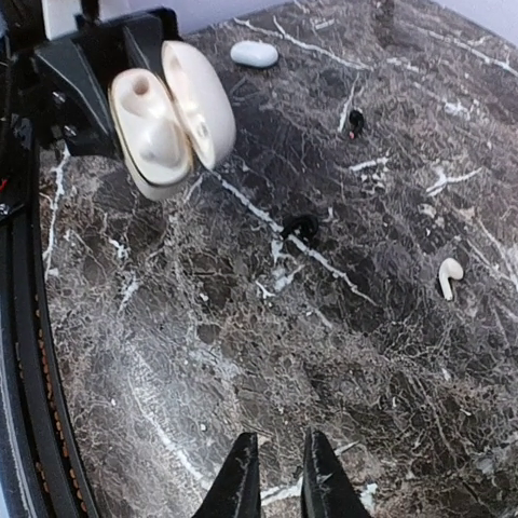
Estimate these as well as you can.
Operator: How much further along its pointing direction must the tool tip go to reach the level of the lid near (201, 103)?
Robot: approximately 6.8 cm
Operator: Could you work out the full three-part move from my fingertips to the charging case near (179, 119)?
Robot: left: 3.8 cm; up: 7.9 cm; forward: 7.5 cm
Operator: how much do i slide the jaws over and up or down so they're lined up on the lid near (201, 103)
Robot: left: 2.7 cm; up: 8.5 cm
